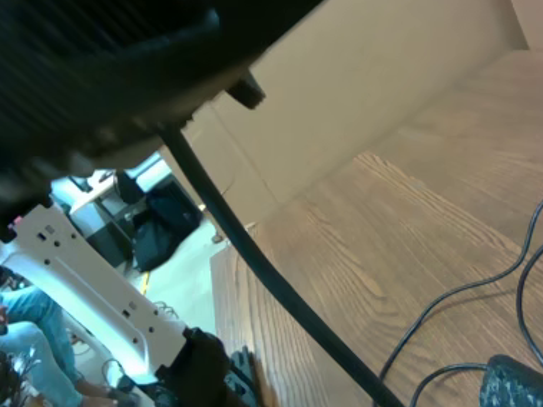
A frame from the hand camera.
The depth of the spot at pixel (176,39) is 101 millimeters.
Between the spot at pixel (417,45) and the spot at pixel (347,270), the one closer to the camera is the spot at pixel (347,270).
The distance between the camera and the spot at pixel (257,119) comes out to 1008 millimeters.
The depth at the spot at pixel (484,251) is 583 millimeters.
The Euclidean distance from the spot at pixel (510,48) to the spot at pixel (176,39) measures 1146 millimeters.
Seen from the camera, the spot at pixel (161,265) lies at a depth of 3865 millimeters.
